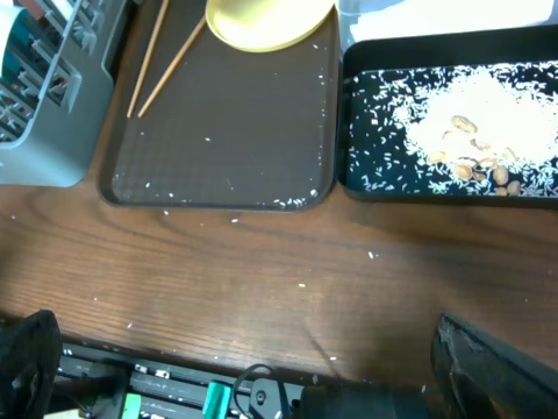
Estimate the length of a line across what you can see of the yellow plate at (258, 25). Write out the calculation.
True span ≈ 15.3 cm
Opposite edges: (208, 26), (319, 26)
Apparent span = 319 − 208 = 111 px
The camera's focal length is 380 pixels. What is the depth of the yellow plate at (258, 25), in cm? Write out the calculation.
Distance = focal length × true span ÷ apparent span = 380 × 15.3 ÷ 111 = 52.4 cm
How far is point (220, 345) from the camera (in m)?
0.381
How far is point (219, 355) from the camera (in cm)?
37.7
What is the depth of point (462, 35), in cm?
39.2
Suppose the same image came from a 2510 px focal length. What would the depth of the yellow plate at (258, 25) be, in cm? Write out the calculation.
Distance = focal length × true span ÷ apparent span = 2510 × 15.3 ÷ 111 = 346.0 cm
